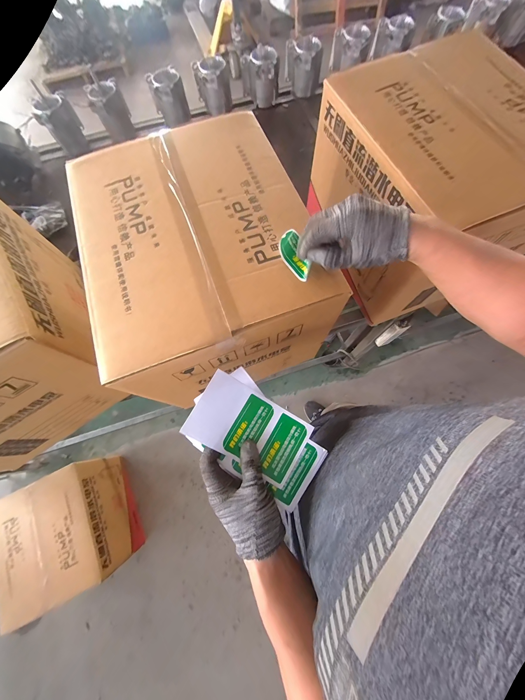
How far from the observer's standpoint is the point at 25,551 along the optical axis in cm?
91.4

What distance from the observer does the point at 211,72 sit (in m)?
0.888

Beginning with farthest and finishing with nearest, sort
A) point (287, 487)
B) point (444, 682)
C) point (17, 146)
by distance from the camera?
point (17, 146)
point (287, 487)
point (444, 682)

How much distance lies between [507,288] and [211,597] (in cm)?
161.6

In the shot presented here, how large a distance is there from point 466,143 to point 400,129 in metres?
0.113

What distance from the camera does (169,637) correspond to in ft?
3.848

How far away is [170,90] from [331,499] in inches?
50.50

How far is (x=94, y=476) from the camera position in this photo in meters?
1.094

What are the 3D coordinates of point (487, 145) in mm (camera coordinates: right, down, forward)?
(385, -349, 430)

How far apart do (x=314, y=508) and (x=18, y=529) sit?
49.43 inches

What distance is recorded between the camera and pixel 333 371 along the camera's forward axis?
1463 millimetres

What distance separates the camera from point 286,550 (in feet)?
1.045

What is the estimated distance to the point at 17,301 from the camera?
15.01 inches

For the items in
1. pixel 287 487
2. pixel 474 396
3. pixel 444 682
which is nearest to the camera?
pixel 444 682

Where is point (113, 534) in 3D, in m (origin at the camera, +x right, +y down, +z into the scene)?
(-0.615, 0.760, 1.035)

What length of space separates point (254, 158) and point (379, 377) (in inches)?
52.08

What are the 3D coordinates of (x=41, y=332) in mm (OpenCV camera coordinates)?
(-343, -27, 390)

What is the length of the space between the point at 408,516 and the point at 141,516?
1426 mm

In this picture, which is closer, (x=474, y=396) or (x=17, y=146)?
(x=17, y=146)

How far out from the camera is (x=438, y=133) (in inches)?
17.56

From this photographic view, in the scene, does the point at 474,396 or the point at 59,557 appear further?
the point at 474,396

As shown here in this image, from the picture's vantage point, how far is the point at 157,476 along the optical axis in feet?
4.403
